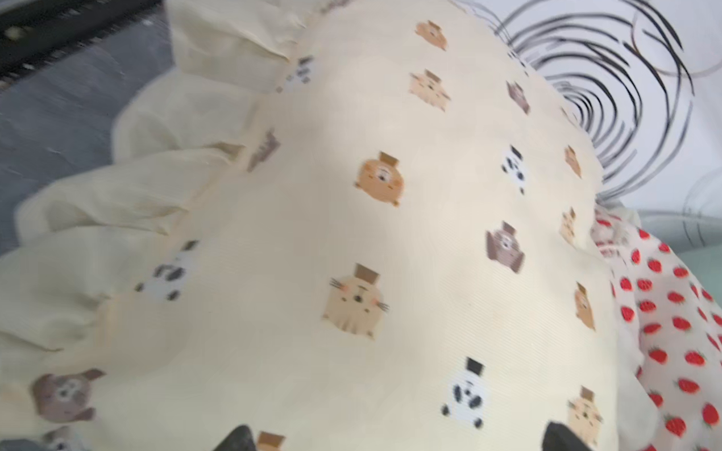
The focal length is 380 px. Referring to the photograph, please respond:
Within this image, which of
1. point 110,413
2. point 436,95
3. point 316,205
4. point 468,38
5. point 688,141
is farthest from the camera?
point 688,141

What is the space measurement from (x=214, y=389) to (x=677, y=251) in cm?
69.5

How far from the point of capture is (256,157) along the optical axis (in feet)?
0.69

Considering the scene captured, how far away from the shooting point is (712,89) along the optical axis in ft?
1.36

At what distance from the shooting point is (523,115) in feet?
0.94

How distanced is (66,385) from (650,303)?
0.49m

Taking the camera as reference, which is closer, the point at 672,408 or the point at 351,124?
the point at 351,124

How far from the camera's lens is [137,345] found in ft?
0.54

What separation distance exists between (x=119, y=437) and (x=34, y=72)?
21.4 cm

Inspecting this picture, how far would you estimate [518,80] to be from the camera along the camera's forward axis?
304 millimetres

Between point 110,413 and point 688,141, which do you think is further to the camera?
point 688,141

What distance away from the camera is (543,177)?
0.27 m

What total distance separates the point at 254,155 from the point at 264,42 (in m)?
0.12

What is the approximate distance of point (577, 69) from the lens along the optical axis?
0.48 meters

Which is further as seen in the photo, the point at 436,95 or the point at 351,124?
the point at 436,95

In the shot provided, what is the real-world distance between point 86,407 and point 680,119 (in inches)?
24.63

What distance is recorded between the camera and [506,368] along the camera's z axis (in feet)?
0.64

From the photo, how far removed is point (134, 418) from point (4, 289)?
7.9cm

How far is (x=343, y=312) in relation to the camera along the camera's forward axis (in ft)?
0.57

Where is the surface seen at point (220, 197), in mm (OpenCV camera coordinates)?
(-70, -13, 200)

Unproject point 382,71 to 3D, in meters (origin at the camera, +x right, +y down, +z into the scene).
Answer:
(0.014, -0.089, 0.233)

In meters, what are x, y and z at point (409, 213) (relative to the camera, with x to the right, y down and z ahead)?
(0.026, -0.006, 0.199)

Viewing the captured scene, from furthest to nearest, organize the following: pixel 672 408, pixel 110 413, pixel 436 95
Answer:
pixel 672 408
pixel 436 95
pixel 110 413
